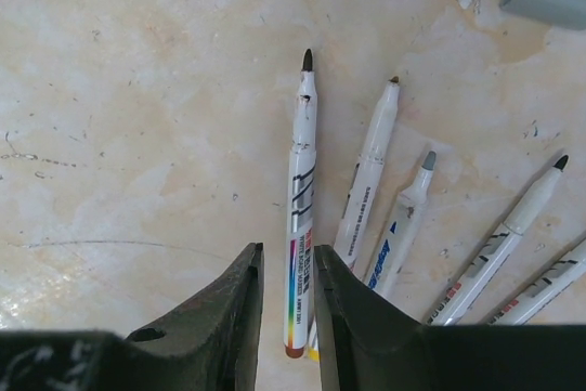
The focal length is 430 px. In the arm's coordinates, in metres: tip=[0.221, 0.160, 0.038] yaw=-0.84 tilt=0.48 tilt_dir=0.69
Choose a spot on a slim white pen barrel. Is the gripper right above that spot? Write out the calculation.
Slim white pen barrel: at (567, 270)
Where the gripper would land: (289, 222)
Error right in the image ≈ 0.118 m
Error up in the image ≈ -0.023 m
Image right, in the arm's axes = (cos(yaw), sin(yaw)) = (cos(-0.84), sin(-0.84)) = (0.667, -0.745)
Image up, in the arm's axes = (-sin(yaw), cos(yaw)) = (0.745, 0.667)
Move = error right × image right + error up × image up = 0.118 × (0.667, -0.745) + (-0.023) × (0.745, 0.667) = (0.062, -0.103) m
New position = tip + move = (0.221, 0.160) + (0.062, -0.103) = (0.283, 0.057) m
Length of the move = √(0.062² + (-0.103)²) = 0.120 m
Lined up (within 0.02 m)? 0.120 ≥ 0.02, so no
